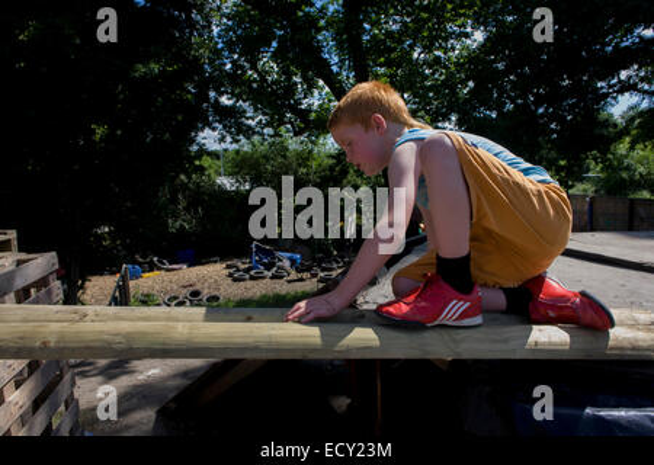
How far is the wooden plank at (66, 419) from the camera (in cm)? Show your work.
Edges: (74, 400), (73, 435)
Actual span ≈ 24.3 cm
Apparent span = sqrt((74 - 73)^2 + (435 - 400)^2) = 35 px
Focal length ≈ 430 px
Depth = focal length * actual span / apparent span = 430 * 24.3 / 35 = 298.5 cm
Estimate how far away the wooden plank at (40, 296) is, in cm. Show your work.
Edges: (22, 303), (61, 281)
Actual span ≈ 30.2 cm
Apparent span = sqrt((61 - 22)^2 + (303 - 281)^2) = 45 px
Depth = focal length * actual span / apparent span = 430 * 30.2 / 45 = 288.6 cm
